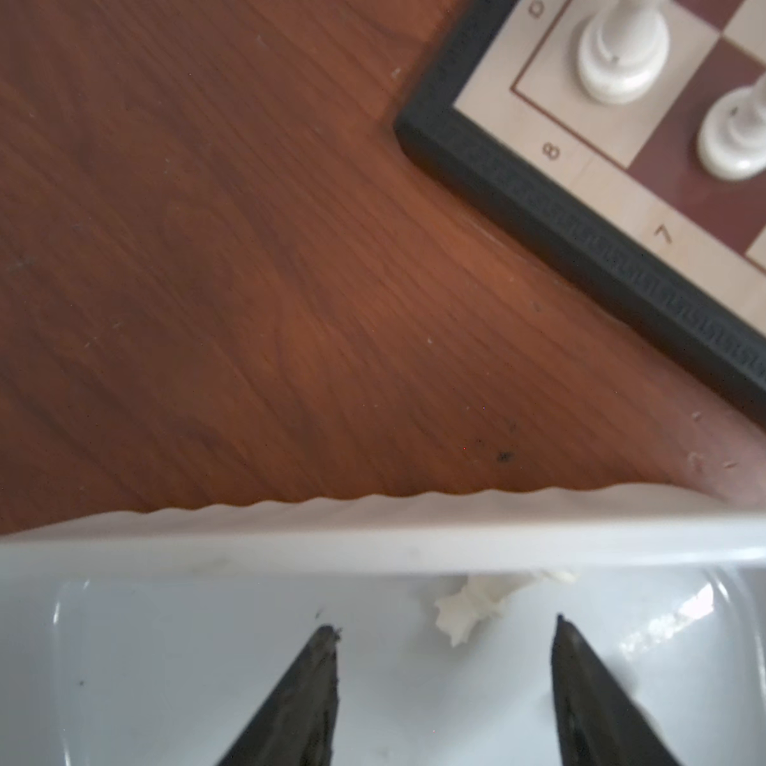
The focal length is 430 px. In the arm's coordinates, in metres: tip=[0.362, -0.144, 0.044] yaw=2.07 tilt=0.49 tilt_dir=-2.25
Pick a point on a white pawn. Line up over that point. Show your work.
White pawn: pixel (626, 38)
Spot straight below the gripper: (463, 591)
Error right in the picture ≈ 0.037 m
Error up in the picture ≈ 0.119 m
Picture right, in the arm's axes = (cos(yaw), sin(yaw)) = (cos(2.07), sin(2.07)) = (-0.479, 0.878)
Picture up, in the arm's axes = (-sin(yaw), cos(yaw)) = (-0.878, -0.479)
Move = error right × picture right + error up × picture up = 0.037 × (-0.479, 0.878) + 0.119 × (-0.878, -0.479) = (-0.122, -0.025) m
New position = tip + move = (0.362, -0.144) + (-0.122, -0.025) = (0.240, -0.169) m
Length of the move = √((-0.122)² + (-0.025)²) = 0.125 m
Lined up already (within 0.02 m)? 0.125 ≥ 0.02, so no
